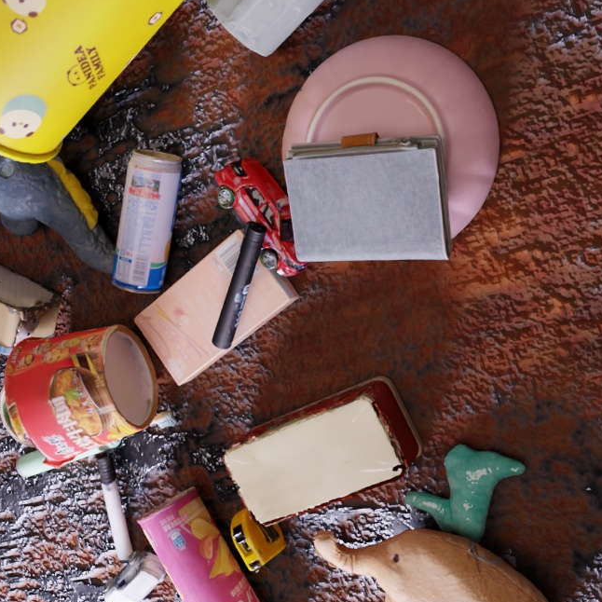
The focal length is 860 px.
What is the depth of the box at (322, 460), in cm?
78.7
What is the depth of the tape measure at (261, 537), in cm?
84.3
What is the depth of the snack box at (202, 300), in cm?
84.0
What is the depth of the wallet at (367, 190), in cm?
70.3
